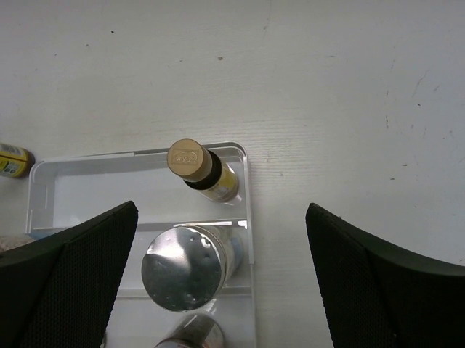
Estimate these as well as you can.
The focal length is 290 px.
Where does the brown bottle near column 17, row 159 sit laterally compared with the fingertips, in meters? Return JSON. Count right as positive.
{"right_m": -0.282}

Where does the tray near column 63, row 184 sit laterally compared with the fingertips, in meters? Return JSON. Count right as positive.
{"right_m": -0.223}

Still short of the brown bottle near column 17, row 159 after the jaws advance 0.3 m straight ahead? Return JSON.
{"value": false}

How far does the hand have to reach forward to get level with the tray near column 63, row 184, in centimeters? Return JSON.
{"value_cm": 15.1}

